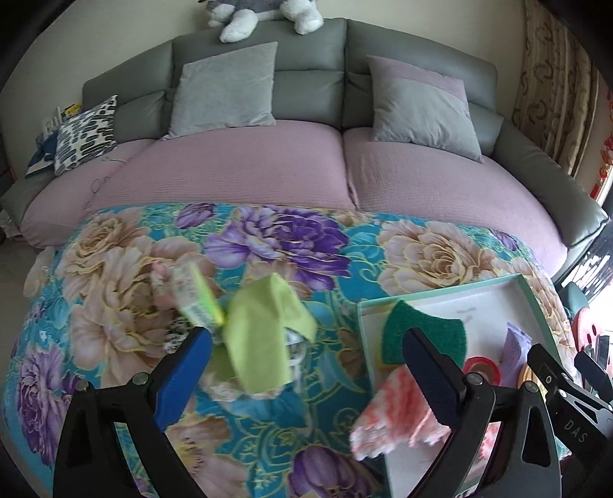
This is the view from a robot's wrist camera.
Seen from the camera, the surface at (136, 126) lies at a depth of 74.9 centimetres.
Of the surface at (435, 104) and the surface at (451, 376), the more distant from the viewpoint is the surface at (435, 104).
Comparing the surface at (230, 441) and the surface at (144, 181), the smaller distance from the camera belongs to the surface at (230, 441).
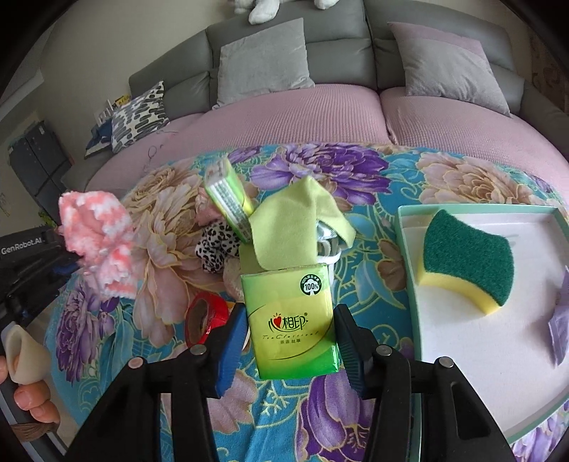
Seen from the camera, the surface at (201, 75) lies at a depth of 80.6 centimetres.
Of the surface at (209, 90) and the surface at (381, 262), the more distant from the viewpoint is the surface at (209, 90).
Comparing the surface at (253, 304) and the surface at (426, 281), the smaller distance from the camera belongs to the surface at (253, 304).
